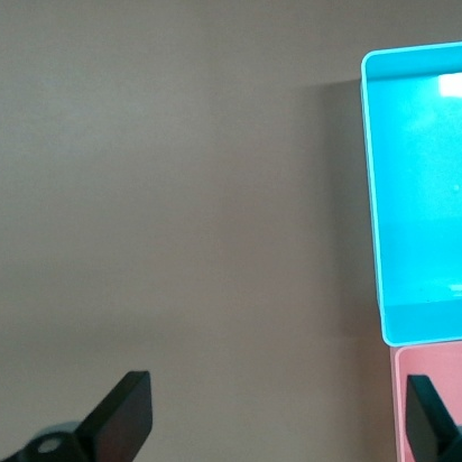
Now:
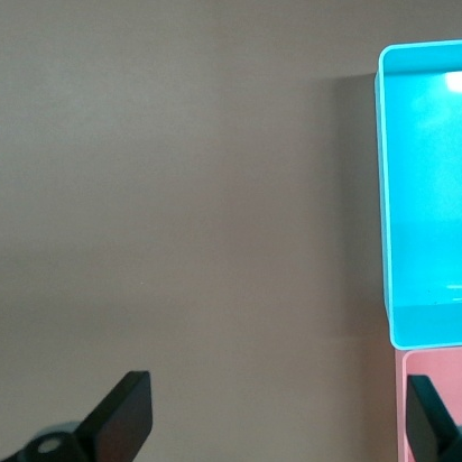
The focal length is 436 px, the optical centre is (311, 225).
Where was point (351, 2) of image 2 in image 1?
[335, 12]
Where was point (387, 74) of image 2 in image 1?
[370, 79]
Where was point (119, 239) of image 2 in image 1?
[117, 247]
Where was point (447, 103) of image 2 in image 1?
[432, 106]
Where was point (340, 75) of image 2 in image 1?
[327, 82]
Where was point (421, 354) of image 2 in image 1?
[414, 350]
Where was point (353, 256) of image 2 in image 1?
[346, 257]
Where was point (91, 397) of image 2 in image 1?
[93, 404]
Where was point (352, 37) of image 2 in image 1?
[337, 45]
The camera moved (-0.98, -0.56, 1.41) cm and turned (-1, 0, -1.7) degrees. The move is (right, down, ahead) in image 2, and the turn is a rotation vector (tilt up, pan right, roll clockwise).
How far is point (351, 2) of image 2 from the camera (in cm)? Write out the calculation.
Same point in image 1: (335, 12)
Lens distortion: small
Without the rotation = (335, 12) rotated by (1, 0, 1.7) degrees = (342, 3)
Shift in x = 342 − 351 = -9 px, too small to triangulate
Estimated depth ≈ 50.5 cm
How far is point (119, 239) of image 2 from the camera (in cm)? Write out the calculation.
Same point in image 1: (117, 247)
Lens distortion: small
Without the rotation = (117, 247) rotated by (1, 0, 1.7) degrees = (117, 234)
Shift in y = 234 − 239 = -5 px, too small to triangulate
Estimated depth ≈ 55.8 cm
